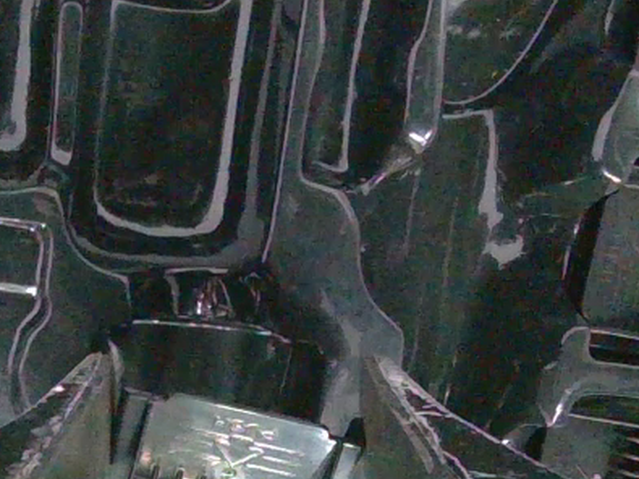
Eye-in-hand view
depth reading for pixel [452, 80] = 0.16 metres.
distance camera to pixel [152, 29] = 0.14 metres.
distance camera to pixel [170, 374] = 0.14 metres.
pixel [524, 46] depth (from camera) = 0.17 metres.
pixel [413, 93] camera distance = 0.15 metres.
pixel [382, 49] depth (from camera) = 0.15 metres.
